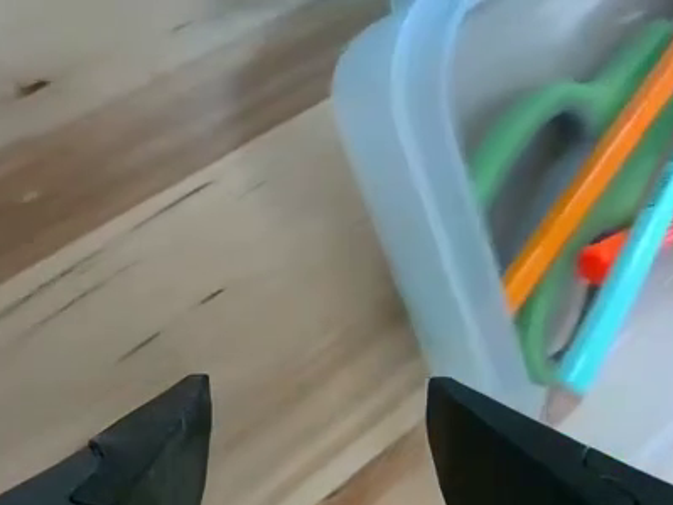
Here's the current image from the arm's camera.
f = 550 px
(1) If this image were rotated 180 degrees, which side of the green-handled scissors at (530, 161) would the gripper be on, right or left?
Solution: right
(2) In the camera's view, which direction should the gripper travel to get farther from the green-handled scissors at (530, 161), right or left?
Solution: left
